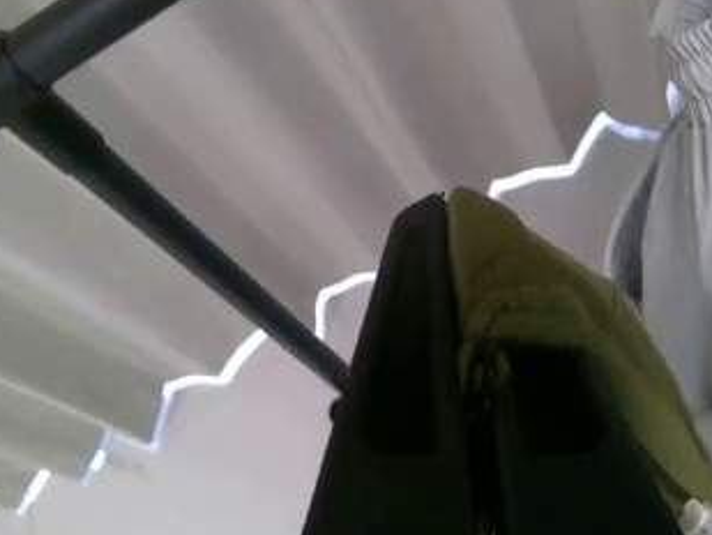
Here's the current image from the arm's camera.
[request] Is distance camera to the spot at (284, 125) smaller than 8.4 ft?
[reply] yes
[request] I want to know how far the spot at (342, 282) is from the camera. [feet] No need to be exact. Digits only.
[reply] 5
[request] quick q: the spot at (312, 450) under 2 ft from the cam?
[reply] no
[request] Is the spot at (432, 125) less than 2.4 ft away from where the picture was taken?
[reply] no
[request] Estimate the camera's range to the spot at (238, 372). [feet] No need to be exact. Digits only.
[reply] 5
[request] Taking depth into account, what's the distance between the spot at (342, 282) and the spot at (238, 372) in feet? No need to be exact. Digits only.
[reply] 1
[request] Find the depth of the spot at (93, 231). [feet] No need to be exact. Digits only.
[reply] 4
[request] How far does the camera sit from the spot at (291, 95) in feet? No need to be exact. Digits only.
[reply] 4
